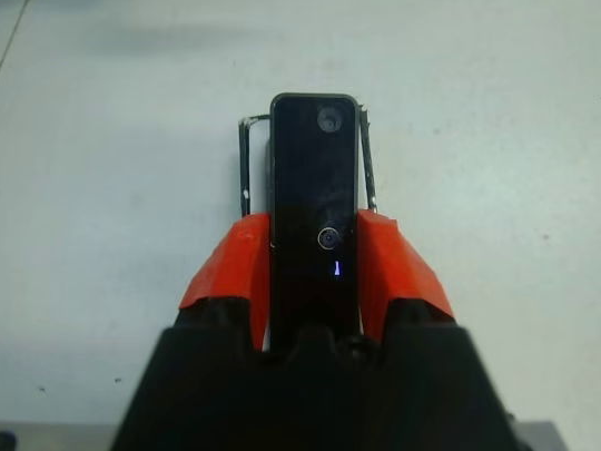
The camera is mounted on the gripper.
### Please tell me the depth of the slim black bar seen at x=315, y=195 as seen from the camera.
Approx. 114mm.

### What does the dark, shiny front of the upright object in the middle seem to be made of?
Glossy glass or plastic

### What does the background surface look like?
It is a plain, pale, whitish surface with a few small dark specks.

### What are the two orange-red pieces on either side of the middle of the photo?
They are the tips of the gripper's fingers.

